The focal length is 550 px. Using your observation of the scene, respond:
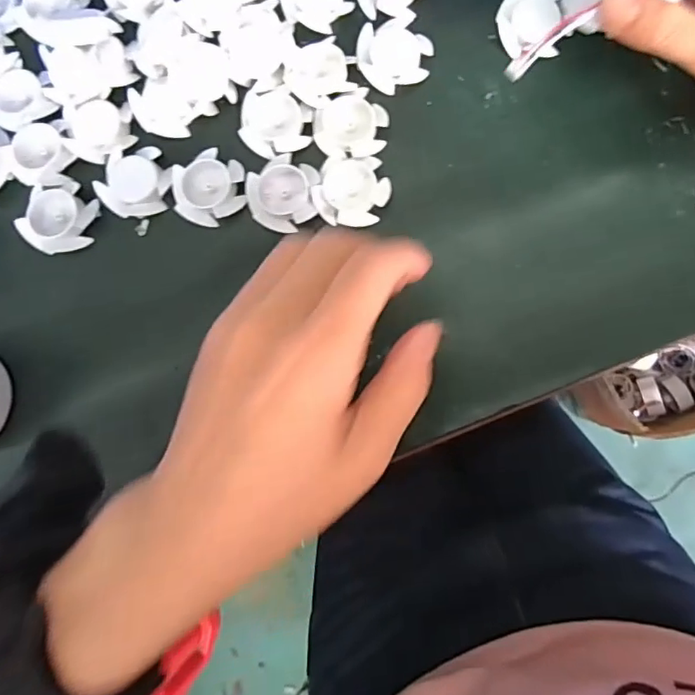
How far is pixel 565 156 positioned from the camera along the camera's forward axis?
27.5cm

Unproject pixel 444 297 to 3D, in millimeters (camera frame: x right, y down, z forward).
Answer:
(52, -29, 281)

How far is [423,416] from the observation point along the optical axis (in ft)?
0.911

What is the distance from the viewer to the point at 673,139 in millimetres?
269

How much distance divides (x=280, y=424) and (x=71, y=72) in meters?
0.260

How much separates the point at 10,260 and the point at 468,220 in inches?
10.19

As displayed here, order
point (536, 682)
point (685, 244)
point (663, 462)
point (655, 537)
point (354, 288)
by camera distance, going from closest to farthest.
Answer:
point (354, 288)
point (685, 244)
point (536, 682)
point (655, 537)
point (663, 462)

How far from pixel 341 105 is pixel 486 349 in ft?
0.503

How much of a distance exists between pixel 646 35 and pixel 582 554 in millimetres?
369

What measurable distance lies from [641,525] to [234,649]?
31.31 inches

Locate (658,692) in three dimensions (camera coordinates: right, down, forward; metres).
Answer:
(0.136, 0.144, 0.255)

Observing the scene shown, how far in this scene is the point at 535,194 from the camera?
27.7 centimetres

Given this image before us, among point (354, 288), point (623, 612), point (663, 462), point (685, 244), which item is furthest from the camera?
point (663, 462)

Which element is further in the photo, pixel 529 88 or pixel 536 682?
pixel 536 682

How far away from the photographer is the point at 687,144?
0.878 feet

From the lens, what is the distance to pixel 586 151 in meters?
0.274

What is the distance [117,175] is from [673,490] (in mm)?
1011

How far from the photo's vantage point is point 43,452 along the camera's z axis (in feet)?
0.722

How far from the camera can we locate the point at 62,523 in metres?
0.217

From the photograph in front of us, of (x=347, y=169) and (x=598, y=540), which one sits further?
(x=598, y=540)

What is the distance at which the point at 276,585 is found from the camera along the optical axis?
3.483 feet

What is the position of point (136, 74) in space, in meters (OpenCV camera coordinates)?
(-0.122, -0.162, 0.305)

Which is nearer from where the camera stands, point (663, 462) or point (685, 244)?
point (685, 244)
